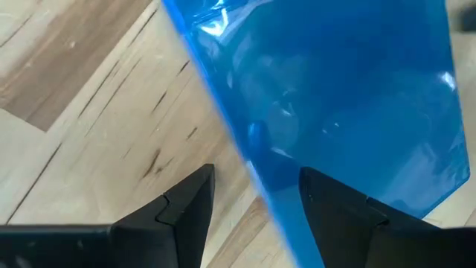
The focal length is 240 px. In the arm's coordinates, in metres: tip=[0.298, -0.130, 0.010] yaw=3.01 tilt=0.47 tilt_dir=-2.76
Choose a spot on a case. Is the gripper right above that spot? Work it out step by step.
Case: pixel (335, 89)
Spot straight below the gripper: (253, 173)
Offset right in the picture: about 0.044 m
Offset up in the picture: about 0.041 m
Picture right, in the arm's axes = (cos(yaw), sin(yaw)) = (cos(3.01), sin(3.01)) = (-0.991, 0.131)
Picture up, in the arm's axes = (-sin(yaw), cos(yaw)) = (-0.131, -0.991)
Move = offset right * picture right + offset up * picture up = 0.044 * (-0.991, 0.131) + 0.041 * (-0.131, -0.991) = (-0.049, -0.035) m
Target = tip + move = (0.298, -0.130) + (-0.049, -0.035) = (0.249, -0.165) m
Distance to move = sqrt((-0.049)^2 + (-0.035)^2) = 0.060 m
Lined up (within 0.02 m)? 0.060 >= 0.02, so no
